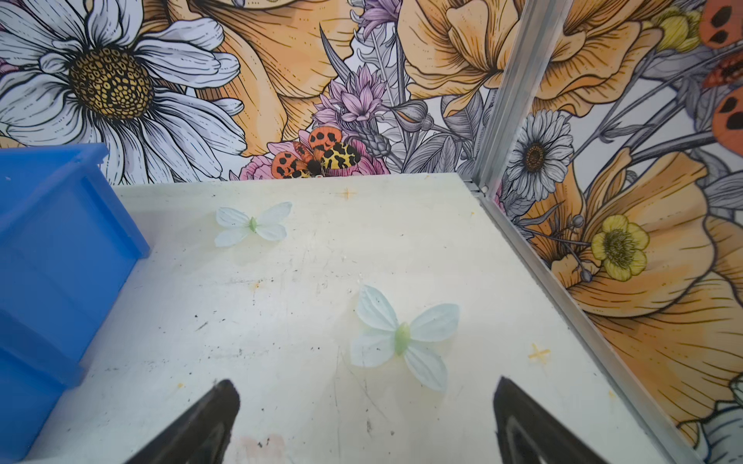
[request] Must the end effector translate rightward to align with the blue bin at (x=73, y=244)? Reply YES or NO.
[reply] NO
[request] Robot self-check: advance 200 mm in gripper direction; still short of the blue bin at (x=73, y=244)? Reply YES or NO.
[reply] NO
